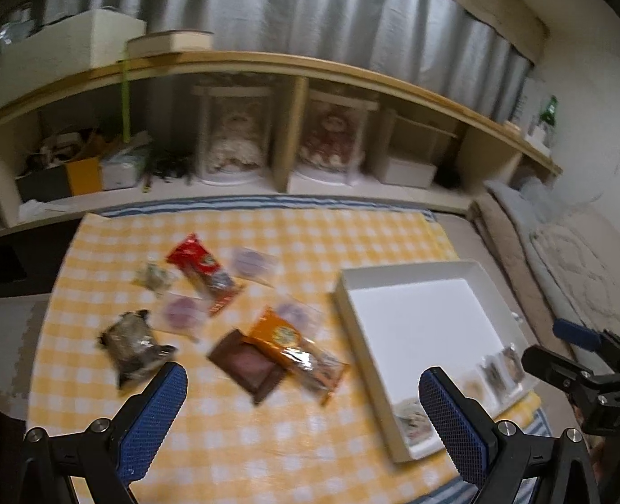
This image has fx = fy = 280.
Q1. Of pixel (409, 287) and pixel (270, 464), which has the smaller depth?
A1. The closer one is pixel (270, 464).

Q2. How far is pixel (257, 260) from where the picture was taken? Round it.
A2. I'd estimate 18 inches.

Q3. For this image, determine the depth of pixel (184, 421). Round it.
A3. 11 inches, roughly.

